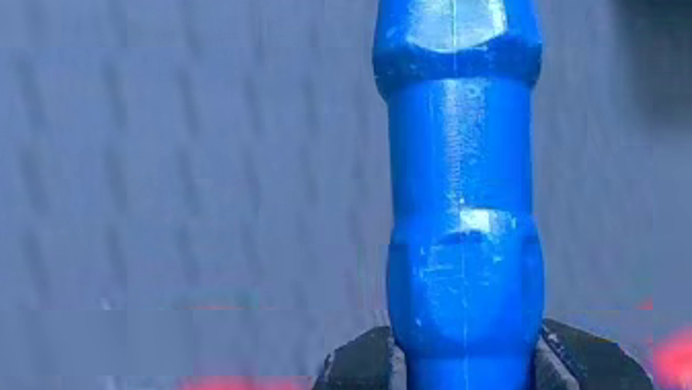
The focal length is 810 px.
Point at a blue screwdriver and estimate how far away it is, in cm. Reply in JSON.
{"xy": [456, 52], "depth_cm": 9.6}
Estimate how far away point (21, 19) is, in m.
0.209
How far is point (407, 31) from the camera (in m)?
0.098
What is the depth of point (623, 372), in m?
0.083
